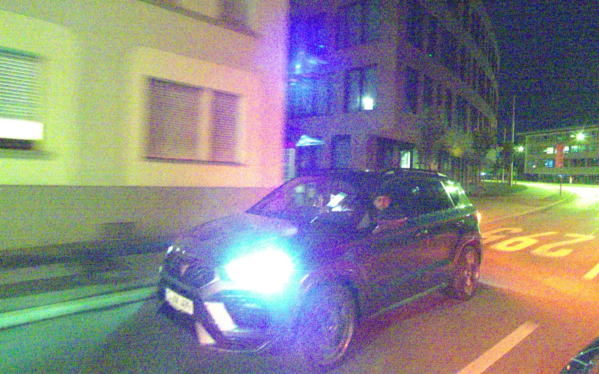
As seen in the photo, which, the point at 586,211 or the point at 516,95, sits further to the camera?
the point at 516,95

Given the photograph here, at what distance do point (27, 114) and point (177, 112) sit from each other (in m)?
2.76

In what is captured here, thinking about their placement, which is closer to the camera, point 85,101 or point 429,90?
point 85,101

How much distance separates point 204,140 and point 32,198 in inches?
138

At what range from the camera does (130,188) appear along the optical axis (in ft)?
23.6

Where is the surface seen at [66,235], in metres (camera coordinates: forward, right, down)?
(6.49, -4.12, 0.83)

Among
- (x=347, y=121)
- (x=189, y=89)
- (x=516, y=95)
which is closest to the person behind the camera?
(x=189, y=89)

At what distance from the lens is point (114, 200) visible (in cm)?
699

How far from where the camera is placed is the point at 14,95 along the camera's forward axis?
6075 millimetres

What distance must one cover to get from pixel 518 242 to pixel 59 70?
10114 millimetres

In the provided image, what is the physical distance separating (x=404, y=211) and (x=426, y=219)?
272 mm

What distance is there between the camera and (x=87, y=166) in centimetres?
672

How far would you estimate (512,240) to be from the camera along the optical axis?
9.12 m

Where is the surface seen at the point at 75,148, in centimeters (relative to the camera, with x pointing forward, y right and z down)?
(656, -403, -67)

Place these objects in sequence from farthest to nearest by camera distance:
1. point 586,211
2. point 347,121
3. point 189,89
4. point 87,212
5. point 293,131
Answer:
point 293,131 → point 347,121 → point 586,211 → point 189,89 → point 87,212

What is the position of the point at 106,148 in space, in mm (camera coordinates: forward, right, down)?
(6924, -3653, -707)

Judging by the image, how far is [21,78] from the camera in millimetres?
6117

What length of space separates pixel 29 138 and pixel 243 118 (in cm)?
439

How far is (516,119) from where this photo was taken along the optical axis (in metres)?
42.6

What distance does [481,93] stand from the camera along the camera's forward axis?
121 feet

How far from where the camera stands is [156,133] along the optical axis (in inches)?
306

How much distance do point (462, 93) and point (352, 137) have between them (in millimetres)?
13052
